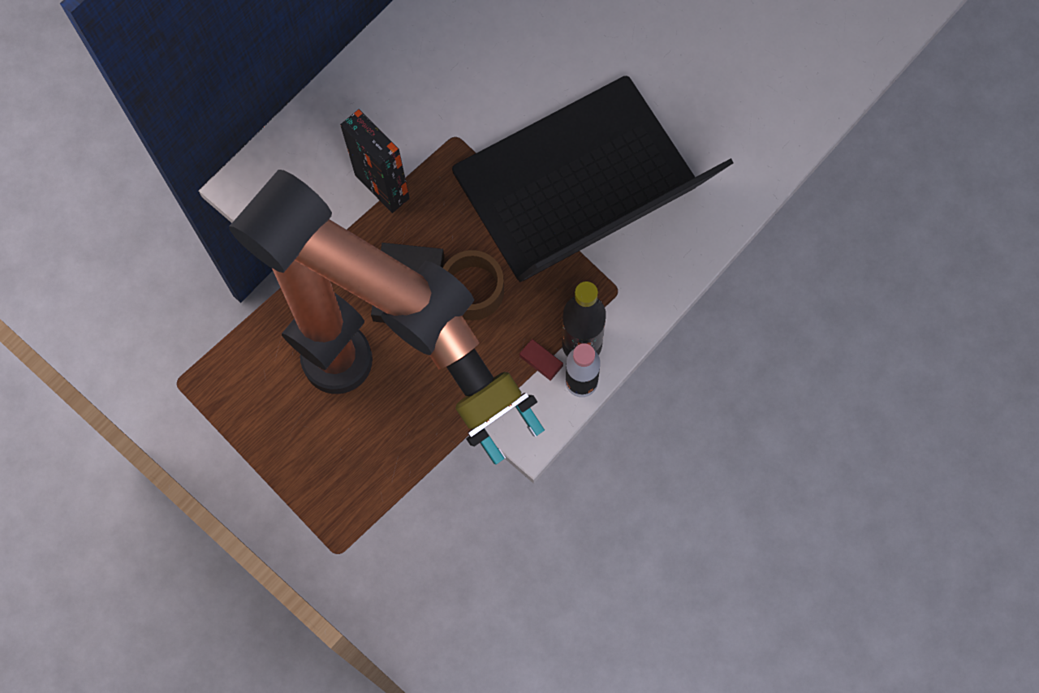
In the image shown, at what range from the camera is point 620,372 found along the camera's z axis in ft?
7.321

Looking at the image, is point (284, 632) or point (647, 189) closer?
point (647, 189)

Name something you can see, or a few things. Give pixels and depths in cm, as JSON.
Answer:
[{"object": "block", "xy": [541, 359], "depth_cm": 221.9}]

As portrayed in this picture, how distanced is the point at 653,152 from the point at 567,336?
359 mm

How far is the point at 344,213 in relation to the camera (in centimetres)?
231.3

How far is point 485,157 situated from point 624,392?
734 millimetres

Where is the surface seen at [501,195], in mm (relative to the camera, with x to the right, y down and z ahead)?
(-28, -230, 2304)

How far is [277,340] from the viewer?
225.3cm

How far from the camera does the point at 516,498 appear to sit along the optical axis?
284.1cm

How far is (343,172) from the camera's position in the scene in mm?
2333

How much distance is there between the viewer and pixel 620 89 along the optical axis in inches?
92.67

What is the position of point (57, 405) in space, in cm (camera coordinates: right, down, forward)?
(-88.6, 11.3, 290.8)

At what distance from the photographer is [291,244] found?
166.8 cm

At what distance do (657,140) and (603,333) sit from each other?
352mm

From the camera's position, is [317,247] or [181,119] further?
[181,119]

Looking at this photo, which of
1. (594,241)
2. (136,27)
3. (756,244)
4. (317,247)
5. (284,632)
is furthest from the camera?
(756,244)

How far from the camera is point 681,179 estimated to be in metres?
2.307

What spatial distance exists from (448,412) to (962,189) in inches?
52.37
